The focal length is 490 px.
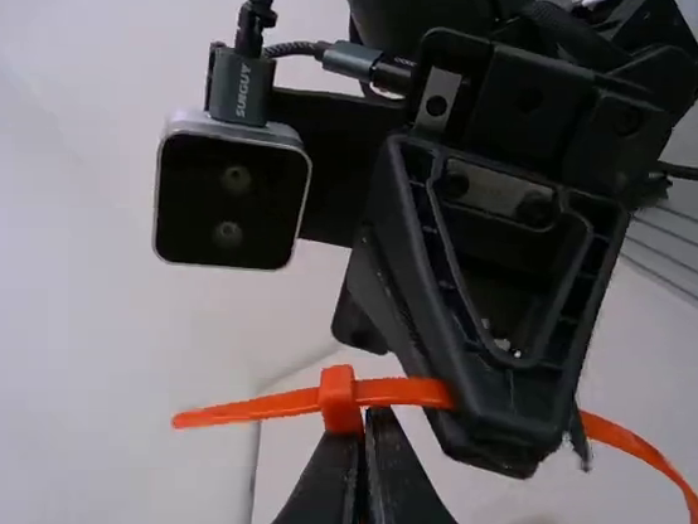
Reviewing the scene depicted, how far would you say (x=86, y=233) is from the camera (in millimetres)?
743

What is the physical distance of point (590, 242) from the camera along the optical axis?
0.358ft

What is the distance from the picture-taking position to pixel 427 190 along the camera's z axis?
111 millimetres

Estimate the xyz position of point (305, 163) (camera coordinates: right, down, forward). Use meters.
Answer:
(-0.012, -0.028, 0.141)

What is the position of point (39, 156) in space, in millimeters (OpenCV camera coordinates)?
(-461, -157, 735)

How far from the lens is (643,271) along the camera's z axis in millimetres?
708

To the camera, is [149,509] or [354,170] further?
[149,509]

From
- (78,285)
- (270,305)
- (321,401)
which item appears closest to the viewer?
(321,401)

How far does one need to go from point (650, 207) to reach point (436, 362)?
2.817 ft

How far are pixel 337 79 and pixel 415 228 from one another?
2.509 feet

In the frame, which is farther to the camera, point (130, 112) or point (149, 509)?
point (130, 112)

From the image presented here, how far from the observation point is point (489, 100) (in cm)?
13.0

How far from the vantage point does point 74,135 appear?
2.634 ft

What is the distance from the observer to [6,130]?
0.697 meters

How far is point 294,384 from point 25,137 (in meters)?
0.609

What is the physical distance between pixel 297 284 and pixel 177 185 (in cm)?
80.6

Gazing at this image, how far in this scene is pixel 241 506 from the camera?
73.8 centimetres

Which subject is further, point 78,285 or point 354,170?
point 78,285

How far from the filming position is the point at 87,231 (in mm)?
749

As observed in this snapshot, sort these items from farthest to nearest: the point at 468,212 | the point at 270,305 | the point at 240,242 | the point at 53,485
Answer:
1. the point at 270,305
2. the point at 53,485
3. the point at 240,242
4. the point at 468,212

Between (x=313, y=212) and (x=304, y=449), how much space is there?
700 mm

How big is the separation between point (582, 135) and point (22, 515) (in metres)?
0.526

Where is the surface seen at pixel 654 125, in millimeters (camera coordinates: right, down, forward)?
(75, -34, 117)
